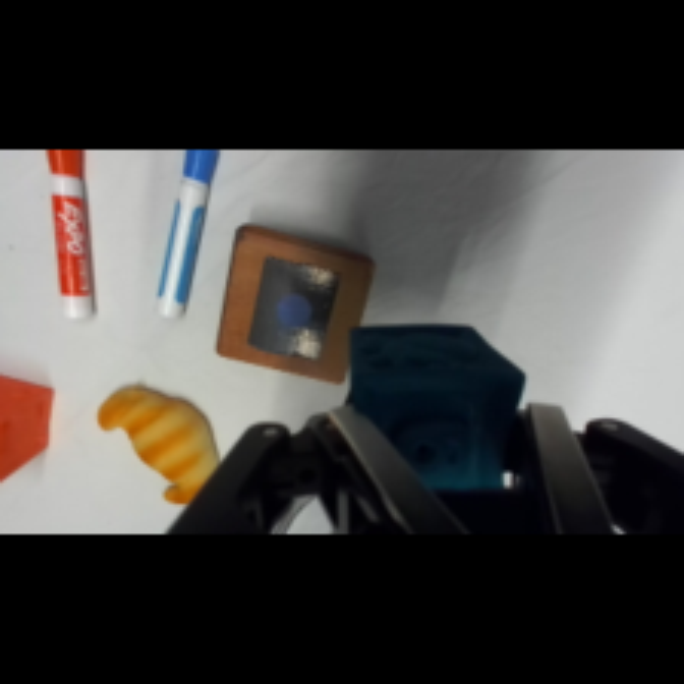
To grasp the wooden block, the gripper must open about 88 millimetres.
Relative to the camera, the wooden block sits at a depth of 229 millimetres.
